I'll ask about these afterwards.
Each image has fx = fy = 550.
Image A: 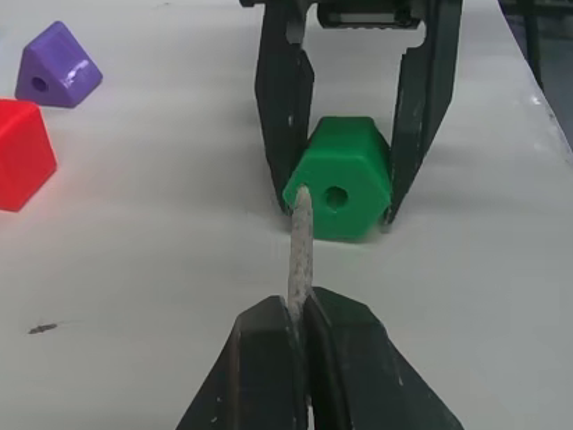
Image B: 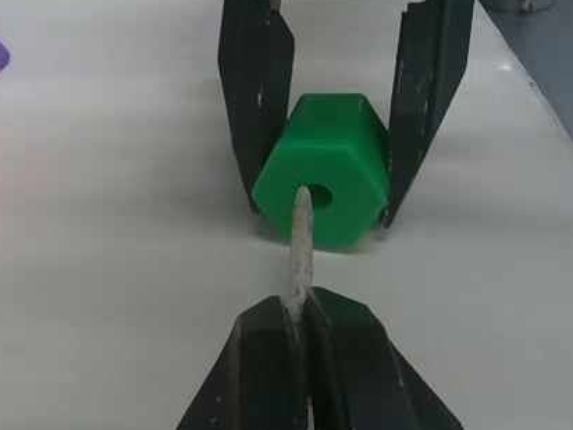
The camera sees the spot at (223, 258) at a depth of 5.4 inches.
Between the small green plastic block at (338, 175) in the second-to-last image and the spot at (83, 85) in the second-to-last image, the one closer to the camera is the small green plastic block at (338, 175) in the second-to-last image.
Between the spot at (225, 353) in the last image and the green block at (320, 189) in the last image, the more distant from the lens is the green block at (320, 189) in the last image.
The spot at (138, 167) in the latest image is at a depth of 6.6 inches.
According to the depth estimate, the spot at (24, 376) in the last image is 4.4 inches from the camera.
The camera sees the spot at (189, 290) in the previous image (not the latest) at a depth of 6.3 inches.
